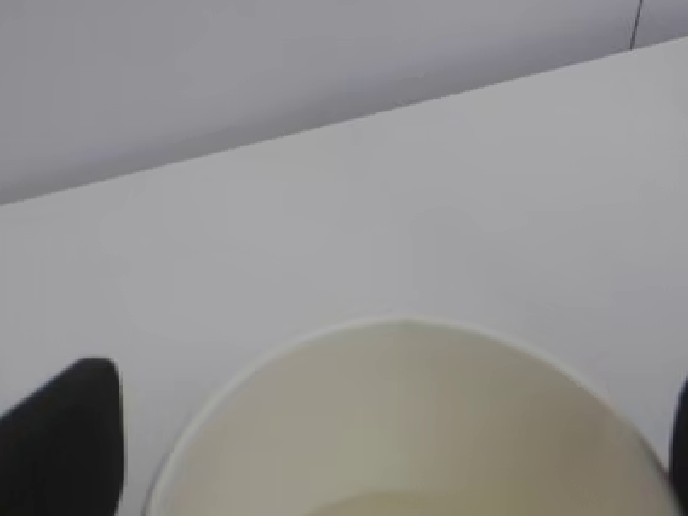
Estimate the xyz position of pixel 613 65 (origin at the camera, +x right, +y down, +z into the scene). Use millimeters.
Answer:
(141, -100, 425)

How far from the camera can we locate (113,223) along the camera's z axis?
0.304 metres

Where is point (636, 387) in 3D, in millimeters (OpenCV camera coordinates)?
(86, 38, 247)

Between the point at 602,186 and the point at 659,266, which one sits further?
the point at 602,186

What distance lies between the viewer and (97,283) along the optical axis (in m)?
0.278

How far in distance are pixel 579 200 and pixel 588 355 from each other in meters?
0.088

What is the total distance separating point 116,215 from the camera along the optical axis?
0.307 m

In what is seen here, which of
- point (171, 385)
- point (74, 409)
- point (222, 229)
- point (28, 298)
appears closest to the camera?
point (74, 409)

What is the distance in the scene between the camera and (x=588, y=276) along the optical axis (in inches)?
11.32

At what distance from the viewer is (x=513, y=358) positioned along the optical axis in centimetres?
13.7

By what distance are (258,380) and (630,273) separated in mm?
197

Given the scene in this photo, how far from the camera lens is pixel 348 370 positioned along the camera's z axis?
13.9 centimetres

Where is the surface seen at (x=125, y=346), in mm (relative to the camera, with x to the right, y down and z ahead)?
(-64, 26, 255)

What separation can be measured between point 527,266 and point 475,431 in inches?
6.13

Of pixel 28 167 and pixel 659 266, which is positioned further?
pixel 28 167

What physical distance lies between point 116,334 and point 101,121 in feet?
0.344

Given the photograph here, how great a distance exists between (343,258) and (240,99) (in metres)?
0.100

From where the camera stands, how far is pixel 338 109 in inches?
15.03

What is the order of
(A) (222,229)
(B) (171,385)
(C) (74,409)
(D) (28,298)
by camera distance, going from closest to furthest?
(C) (74,409) → (B) (171,385) → (D) (28,298) → (A) (222,229)

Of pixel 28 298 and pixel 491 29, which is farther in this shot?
pixel 491 29

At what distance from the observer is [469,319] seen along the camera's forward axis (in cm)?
26.8

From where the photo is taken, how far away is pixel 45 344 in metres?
0.255

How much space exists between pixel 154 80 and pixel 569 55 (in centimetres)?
22.6
